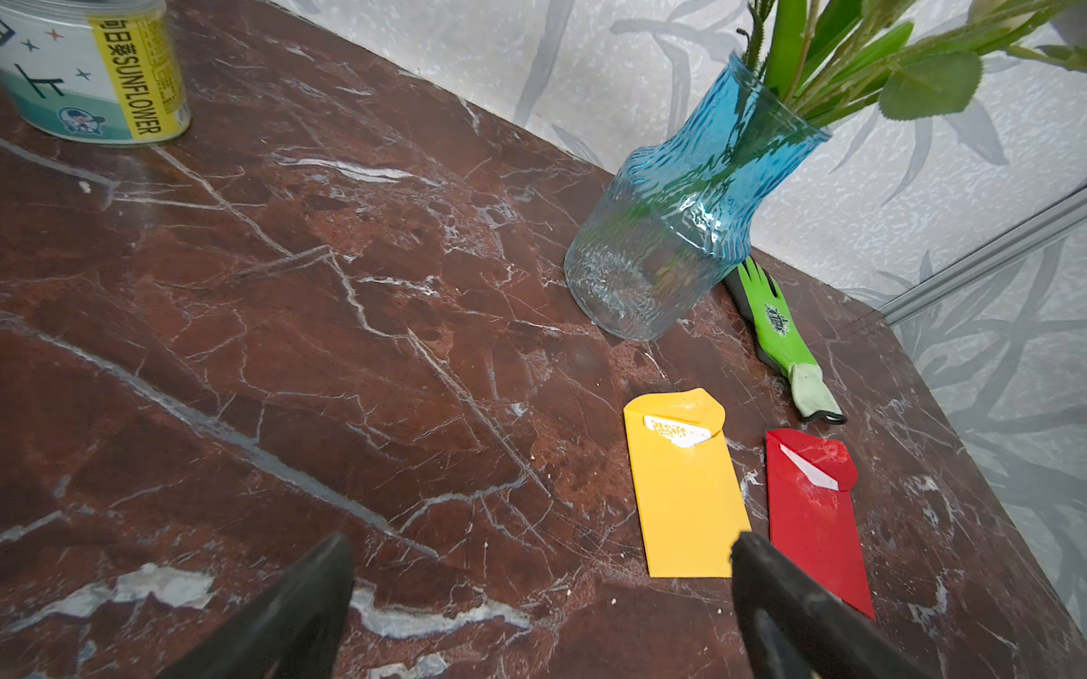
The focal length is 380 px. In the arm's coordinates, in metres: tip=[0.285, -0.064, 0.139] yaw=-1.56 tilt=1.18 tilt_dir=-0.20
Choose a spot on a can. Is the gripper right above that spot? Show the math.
Can: at (93, 69)
Where the gripper would land: (425, 604)
Gap right in the picture ≈ -0.229 m
Gap up in the picture ≈ 0.217 m
Picture right, in the arm's axes = (cos(yaw), sin(yaw)) = (cos(-1.56), sin(-1.56)) = (0.011, -1.000)
Picture up, in the arm's axes = (-sin(yaw), cos(yaw)) = (1.000, 0.011)
Move = gap right × picture right + gap up × picture up = -0.229 × (0.011, -1.000) + 0.217 × (1.000, 0.011) = (0.214, 0.231) m
Goal = tip + move = (0.285, -0.064) + (0.214, 0.231) = (0.499, 0.167) m
Distance to move = √(0.214² + 0.231²) = 0.315 m
Lined up (within 0.02 m)? 0.315 ≥ 0.02, so no
